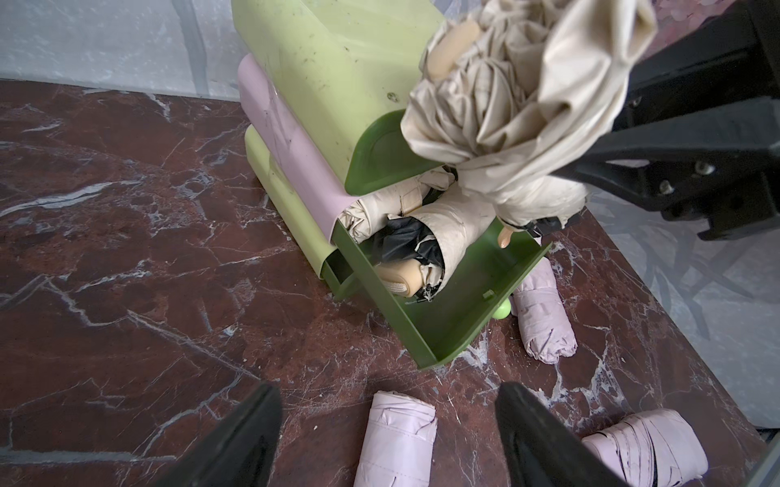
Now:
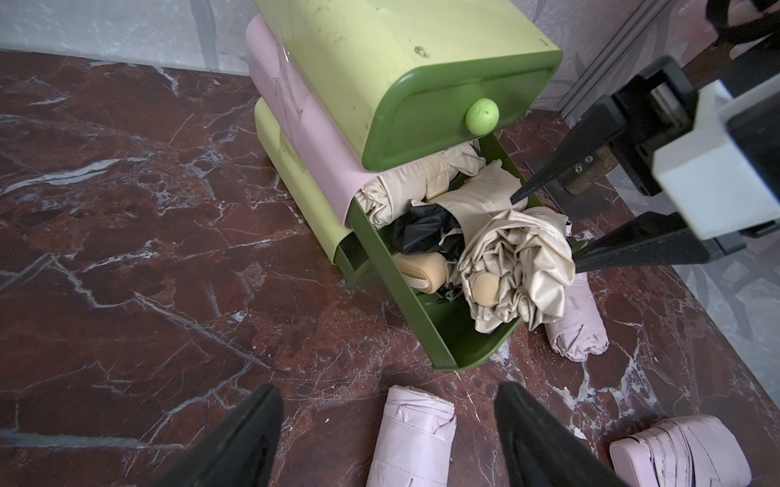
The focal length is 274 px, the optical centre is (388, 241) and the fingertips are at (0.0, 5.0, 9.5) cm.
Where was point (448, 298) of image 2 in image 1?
[426, 297]
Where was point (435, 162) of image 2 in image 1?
[411, 182]
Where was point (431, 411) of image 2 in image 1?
[412, 413]
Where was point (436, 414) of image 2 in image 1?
[417, 416]
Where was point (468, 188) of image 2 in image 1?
[440, 201]
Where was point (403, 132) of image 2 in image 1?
[381, 162]
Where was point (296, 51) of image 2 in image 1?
[285, 90]
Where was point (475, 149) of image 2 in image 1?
[444, 167]
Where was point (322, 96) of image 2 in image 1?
[308, 130]
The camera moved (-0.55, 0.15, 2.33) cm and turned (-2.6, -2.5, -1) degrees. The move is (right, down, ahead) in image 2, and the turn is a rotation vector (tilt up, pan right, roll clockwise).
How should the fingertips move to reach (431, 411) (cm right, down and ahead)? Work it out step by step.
Match in image 1: (412, 413)
Lens distortion: small
With the camera's turn undone = (412, 413) rotated by (2.6, 2.5, 1) degrees = (420, 397)
Shift in y = 397 - 411 = -14 px
Pixels from centre = 397 - 241 = 156 px
Depth = (focal length * move down - pixels from centre * move ahead) / shift = (274 * 0.15 - 156 * 2.33) / (-14) = (41.1 - 363.48) / (-14) = -322.38 / (-14) = 23.0 cm
Right of the camera: about 3.6 cm
Down from the camera: about 13.4 cm
From the fingertips = (right, down, depth) - fingertips = (3.6, 13.4, 23.0) - (0.0, 5.0, 9.5) = (3.6, 8.4, 13.5) cm
Is that point where the fingertips would close? no
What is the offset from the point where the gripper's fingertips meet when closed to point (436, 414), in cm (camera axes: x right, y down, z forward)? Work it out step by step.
Match in image 1: (417, 416)
Lens distortion: small
With the camera's turn undone = (417, 416) rotated by (2.6, 2.5, 1) degrees = (425, 400)
Shift in y = 400 - 414 = -14 px
Pixels from centre = 400 - 241 = 159 px
Depth = (focal length * move down - pixels from centre * move ahead) / shift = (274 * 0.15 - 159 * 2.33) / (-14) = (41.1 - 370.47) / (-14) = -329.37 / (-14) = 23.5 cm
Right of the camera: about 4.1 cm
Down from the camera: about 14.0 cm
From the fingertips = (right, down, depth) - fingertips = (4.1, 14.0, 23.5) - (0.0, 5.0, 9.5) = (4.1, 9.0, 14.0) cm
Is that point where the fingertips would close? no
